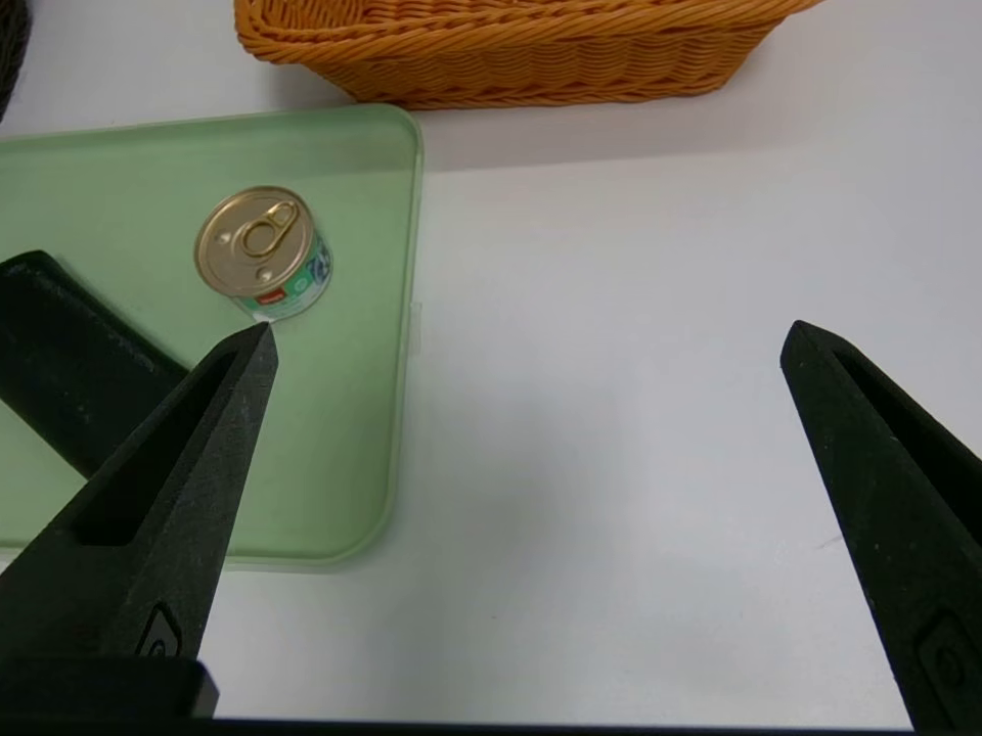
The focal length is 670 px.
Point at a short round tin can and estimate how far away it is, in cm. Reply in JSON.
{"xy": [262, 248], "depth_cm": 34.5}
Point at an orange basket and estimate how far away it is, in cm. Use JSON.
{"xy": [426, 54], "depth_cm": 31.7}
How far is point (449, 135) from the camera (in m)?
0.396
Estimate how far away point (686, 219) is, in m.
0.350
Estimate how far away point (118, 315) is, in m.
0.386
